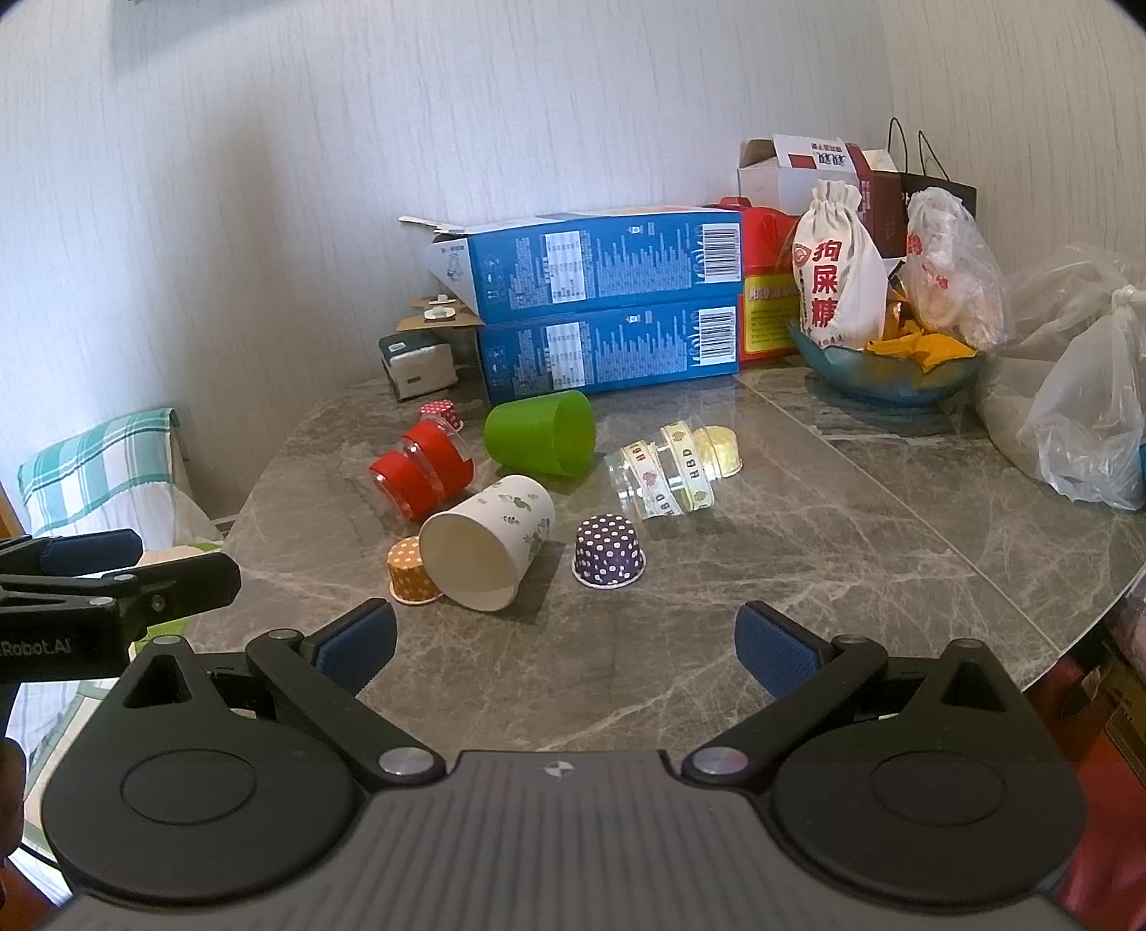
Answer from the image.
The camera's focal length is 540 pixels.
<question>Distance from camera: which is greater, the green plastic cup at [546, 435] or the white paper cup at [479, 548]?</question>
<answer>green plastic cup</answer>
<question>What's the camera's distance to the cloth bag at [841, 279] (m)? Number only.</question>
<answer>0.467</answer>
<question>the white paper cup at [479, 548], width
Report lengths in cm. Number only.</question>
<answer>6.1</answer>
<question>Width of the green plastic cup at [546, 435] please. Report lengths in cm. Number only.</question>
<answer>6.5</answer>
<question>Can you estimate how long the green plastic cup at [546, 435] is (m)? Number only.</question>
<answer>0.098</answer>
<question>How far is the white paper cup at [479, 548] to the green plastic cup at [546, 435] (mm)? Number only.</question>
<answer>145</answer>
